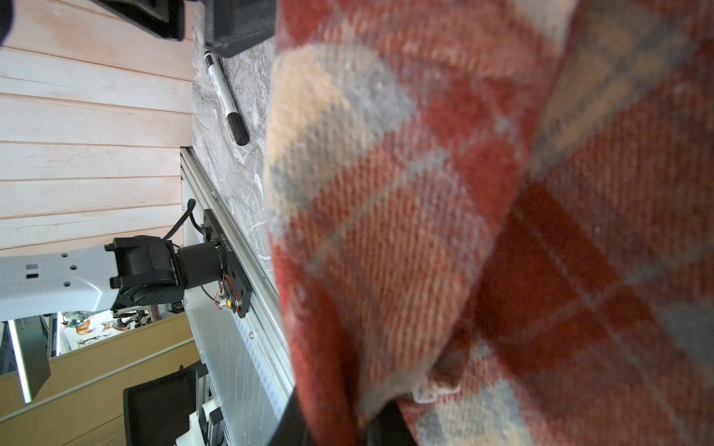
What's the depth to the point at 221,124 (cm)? 35.7 cm
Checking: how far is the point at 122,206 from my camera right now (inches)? 20.2 in
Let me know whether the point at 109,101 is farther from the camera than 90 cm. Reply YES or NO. NO
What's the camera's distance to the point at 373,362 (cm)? 6.5 cm
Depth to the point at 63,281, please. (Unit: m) 0.251 m
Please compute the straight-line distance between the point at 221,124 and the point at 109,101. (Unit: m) 0.219 m
